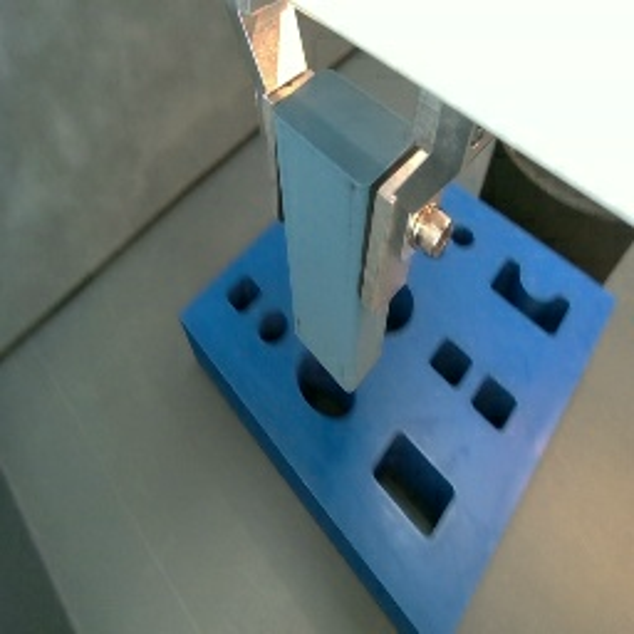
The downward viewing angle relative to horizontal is 55 deg.
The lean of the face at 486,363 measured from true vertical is 89 deg.
